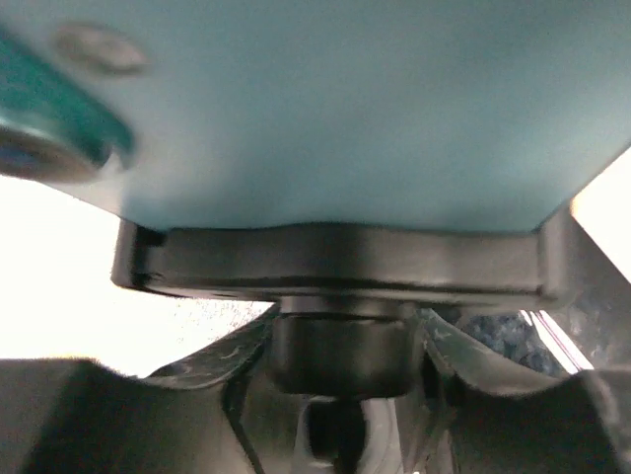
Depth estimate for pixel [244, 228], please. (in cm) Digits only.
8.7

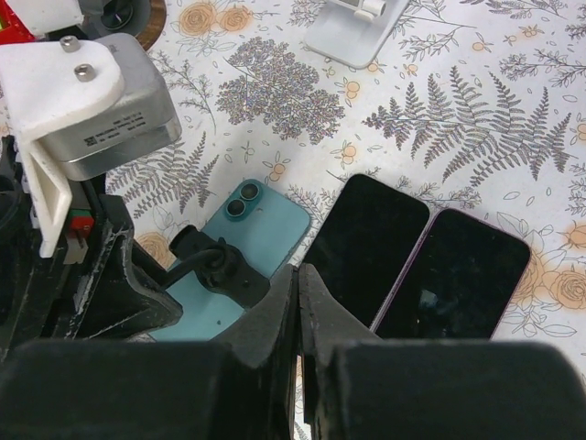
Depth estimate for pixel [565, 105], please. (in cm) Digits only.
30.2

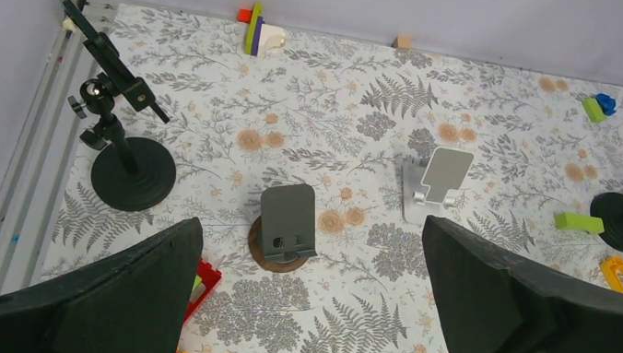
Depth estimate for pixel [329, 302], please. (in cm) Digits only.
55.7

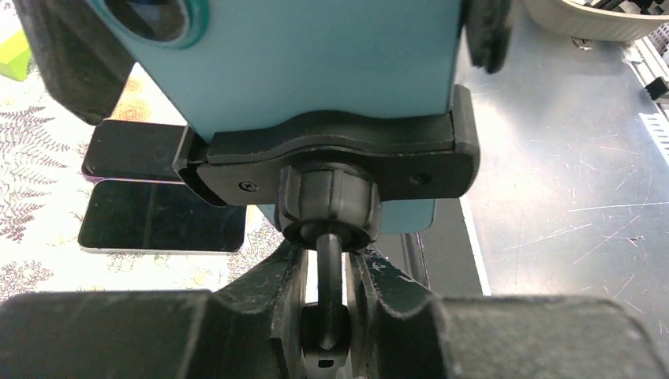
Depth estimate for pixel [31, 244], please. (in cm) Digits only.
30.1

